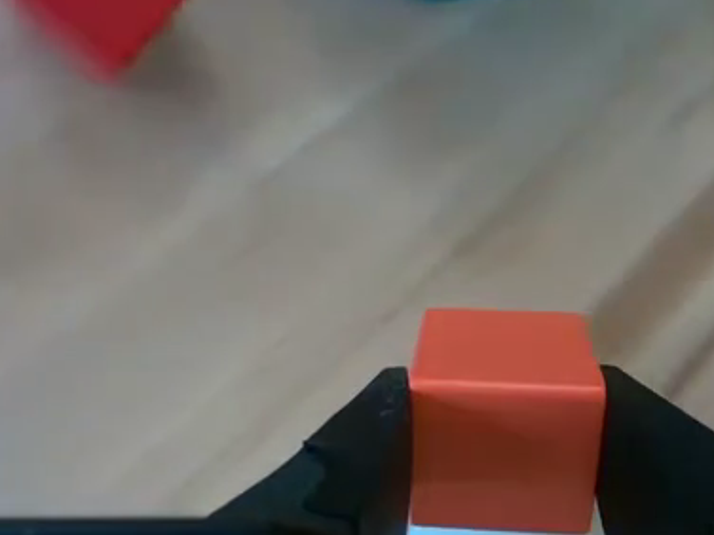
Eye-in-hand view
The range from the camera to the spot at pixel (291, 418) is twenty-two centimetres.
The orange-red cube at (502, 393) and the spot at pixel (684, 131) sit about twenty-five centimetres from each other.
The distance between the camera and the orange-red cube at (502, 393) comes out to nine centimetres.
